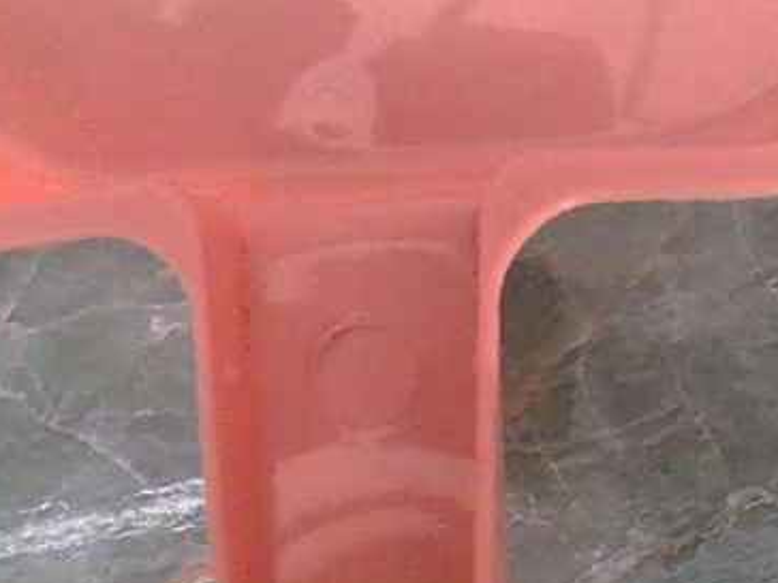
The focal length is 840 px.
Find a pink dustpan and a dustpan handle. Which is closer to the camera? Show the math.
Pink dustpan: at (328, 99), depth ≈ 10.1 cm
Dustpan handle: at (347, 332), depth ≈ 7.1 cm
Comparison: 7.1 < 10.1
Answer: dustpan handle
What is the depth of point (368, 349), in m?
0.07
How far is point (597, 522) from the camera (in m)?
0.13
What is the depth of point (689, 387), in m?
0.12
